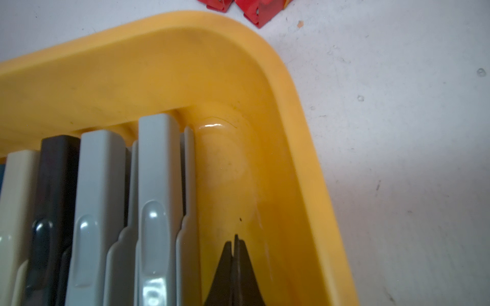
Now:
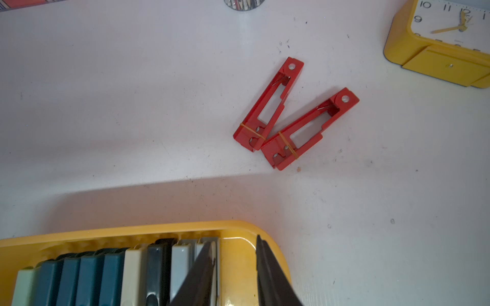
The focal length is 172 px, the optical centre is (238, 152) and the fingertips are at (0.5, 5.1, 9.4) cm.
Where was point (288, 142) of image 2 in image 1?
out of view
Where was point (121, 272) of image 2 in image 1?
[1, 190]
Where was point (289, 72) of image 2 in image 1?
out of view
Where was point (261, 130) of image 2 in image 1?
out of view
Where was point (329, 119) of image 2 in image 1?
out of view
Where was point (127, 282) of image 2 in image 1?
[5, 203]
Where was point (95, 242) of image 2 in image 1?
out of view
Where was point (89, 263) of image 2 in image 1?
out of view
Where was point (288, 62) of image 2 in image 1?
out of view
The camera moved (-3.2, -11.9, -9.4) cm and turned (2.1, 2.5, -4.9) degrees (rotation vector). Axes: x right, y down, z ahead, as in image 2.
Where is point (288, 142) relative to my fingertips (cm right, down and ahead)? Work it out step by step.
In image 1: out of view, so can't triangulate
Depth by eye ≈ 23.8 cm
Right of the camera = (x − centre x) × depth ÷ focal length = (288 − 238) × 23.8 ÷ 172 = 6.9 cm
Down from the camera = (y − centre y) × depth ÷ focal length = (142 − 152) × 23.8 ÷ 172 = -1.4 cm
From the fingertips = (right, down, depth) − fingertips = (6.9, -1.4, 23.8) − (0.5, 5.1, 9.4) = (6.4, -6.5, 14.4) cm
Between the fingers? no
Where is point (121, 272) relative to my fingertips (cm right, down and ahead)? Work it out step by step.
In image 1: (1, 190)
Lens distortion: small
With the camera's turn undone = (1, 190) rotated by (-2.1, -2.5, 4.9) degrees = (-27, 177)
Shift in x = -27 − 121 = -148 px
Pixels from centre = -27 − 238 = -265 px
Depth = (focal length × move right − pixels from centre × move ahead) ÷ shift = (172 × (-3.2) − (-265) × (-9.4)) ÷ (-148) = (-550.4 − 2491) ÷ (-148) = -3041.4 ÷ (-148) = 20.6 cm
Right of the camera ≈ -14.0 cm
Down from the camera ≈ 13.5 cm
From the fingertips = (right, down, depth) − fingertips = (-14.0, 13.5, 20.6) − (0.5, 5.1, 9.4) = (-14.5, 8.4, 11.2) cm
Between the fingers? no
